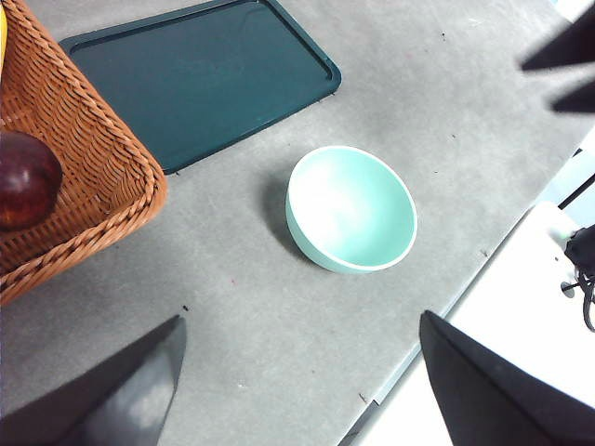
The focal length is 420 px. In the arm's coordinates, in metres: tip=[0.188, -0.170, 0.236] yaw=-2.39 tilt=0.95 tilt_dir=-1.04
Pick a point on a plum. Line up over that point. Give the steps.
Plum: pixel (27, 181)
Spot straight below the gripper: (217, 422)
Error right in the image ≈ -0.141 m
Error up in the image ≈ 0.125 m
Image right, in the arm's axes = (cos(yaw), sin(yaw)) = (cos(-2.39), sin(-2.39)) = (-0.731, -0.683)
Image up, in the arm's axes = (-sin(yaw), cos(yaw)) = (0.683, -0.731)
Move = error right × image right + error up × image up = -0.141 × (-0.731, -0.683) + 0.125 × (0.683, -0.731) = (0.188, 0.005) m
New position = tip + move = (0.188, -0.170) + (0.188, 0.005) = (0.376, -0.165) m
Length of the move = √(0.188² + 0.005²) = 0.188 m
Lined up before moving (within 0.02 m)? 0.188 ≥ 0.02, so no
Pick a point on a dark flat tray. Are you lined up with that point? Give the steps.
Dark flat tray: pixel (200, 78)
Spot straight below the gripper: (217, 422)
Error right in the image ≈ -0.053 m
Error up in the image ≈ 0.314 m
Image right, in the arm's axes = (cos(yaw), sin(yaw)) = (cos(-2.39), sin(-2.39)) = (-0.731, -0.683)
Image up, in the arm's axes = (-sin(yaw), cos(yaw)) = (0.683, -0.731)
Move = error right × image right + error up × image up = -0.053 × (-0.731, -0.683) + 0.314 × (0.683, -0.731) = (0.253, -0.193) m
New position = tip + move = (0.188, -0.170) + (0.253, -0.193) = (0.441, -0.363) m
Length of the move = √(0.253² + (-0.193)²) = 0.318 m
Lined up (within 0.02 m)? 0.318 ≥ 0.02, so no
